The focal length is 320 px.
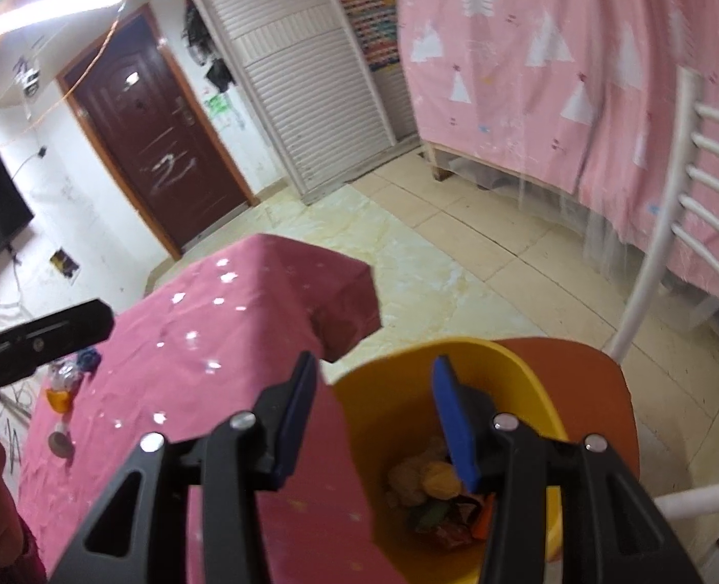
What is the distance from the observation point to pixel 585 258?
3.034 ft

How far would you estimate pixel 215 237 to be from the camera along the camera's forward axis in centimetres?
237.5

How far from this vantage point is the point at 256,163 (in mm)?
2325

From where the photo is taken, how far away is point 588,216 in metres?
0.83

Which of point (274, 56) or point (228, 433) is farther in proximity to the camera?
point (274, 56)

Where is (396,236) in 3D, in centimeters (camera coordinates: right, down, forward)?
(17.9, -26.6, 149.2)

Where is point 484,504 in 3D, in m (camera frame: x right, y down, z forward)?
(0.151, 0.265, 0.302)

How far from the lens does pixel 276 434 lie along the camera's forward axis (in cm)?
7.5

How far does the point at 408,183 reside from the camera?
1.80 meters

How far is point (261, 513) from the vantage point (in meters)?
0.12

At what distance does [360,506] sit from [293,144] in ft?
6.48

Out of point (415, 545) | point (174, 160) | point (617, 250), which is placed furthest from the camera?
point (174, 160)

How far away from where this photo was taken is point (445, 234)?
4.521 ft

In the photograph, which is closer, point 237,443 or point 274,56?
point 237,443

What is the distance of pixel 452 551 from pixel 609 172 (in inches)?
40.64

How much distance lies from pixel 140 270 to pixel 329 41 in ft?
7.60

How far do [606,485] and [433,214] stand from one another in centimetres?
155.7

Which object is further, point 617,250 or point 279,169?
point 279,169

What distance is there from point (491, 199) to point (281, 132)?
4.216 ft

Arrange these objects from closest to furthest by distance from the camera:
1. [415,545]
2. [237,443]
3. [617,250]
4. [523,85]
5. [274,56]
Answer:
1. [237,443]
2. [415,545]
3. [617,250]
4. [523,85]
5. [274,56]

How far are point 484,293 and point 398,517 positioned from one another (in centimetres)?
90.1

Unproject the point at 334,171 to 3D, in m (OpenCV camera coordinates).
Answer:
(-0.171, -0.810, 2.016)

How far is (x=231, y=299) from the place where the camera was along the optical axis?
252mm
